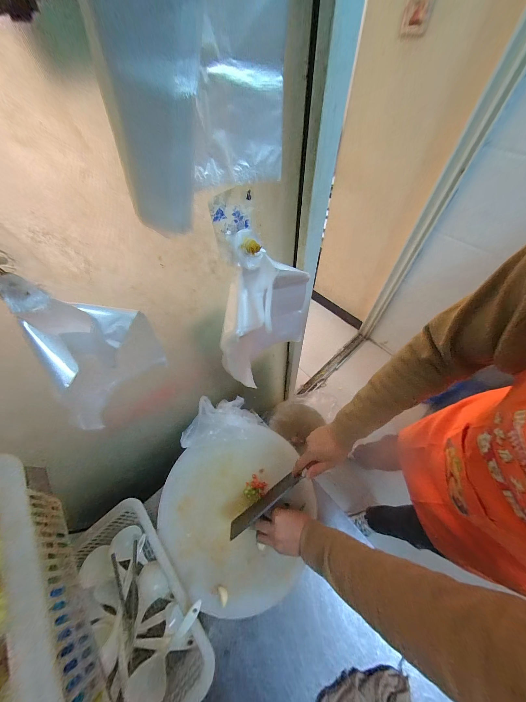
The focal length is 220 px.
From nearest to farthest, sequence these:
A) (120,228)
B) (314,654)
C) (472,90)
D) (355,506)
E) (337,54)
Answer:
(120,228) → (337,54) → (314,654) → (472,90) → (355,506)

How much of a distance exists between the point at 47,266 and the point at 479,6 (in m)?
1.18

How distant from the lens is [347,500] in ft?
4.11

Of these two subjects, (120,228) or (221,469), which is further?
(221,469)

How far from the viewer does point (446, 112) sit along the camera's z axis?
2.630 feet

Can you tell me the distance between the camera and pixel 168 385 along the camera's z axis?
0.48 metres

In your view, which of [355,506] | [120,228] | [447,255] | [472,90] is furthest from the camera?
[355,506]

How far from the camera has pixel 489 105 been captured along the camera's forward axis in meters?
0.72

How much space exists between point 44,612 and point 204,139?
41.3 cm

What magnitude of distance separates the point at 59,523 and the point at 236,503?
0.38 m

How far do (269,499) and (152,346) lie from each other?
0.44 m

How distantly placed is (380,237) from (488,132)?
0.57 meters

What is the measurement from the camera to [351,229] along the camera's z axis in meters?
1.28

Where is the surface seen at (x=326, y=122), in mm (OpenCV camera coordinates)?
(89, -319, 313)

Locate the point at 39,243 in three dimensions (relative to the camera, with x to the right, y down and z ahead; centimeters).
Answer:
(-20.3, -9.8, 20.4)

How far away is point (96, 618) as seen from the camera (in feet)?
1.56

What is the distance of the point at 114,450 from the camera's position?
1.593 feet

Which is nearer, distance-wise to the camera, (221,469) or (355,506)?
(221,469)

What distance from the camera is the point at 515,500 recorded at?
32.9 cm

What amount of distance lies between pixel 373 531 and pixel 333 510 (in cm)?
68.5

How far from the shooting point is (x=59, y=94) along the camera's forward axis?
16.3cm

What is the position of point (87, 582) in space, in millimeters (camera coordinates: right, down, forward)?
(-381, 505, 487)
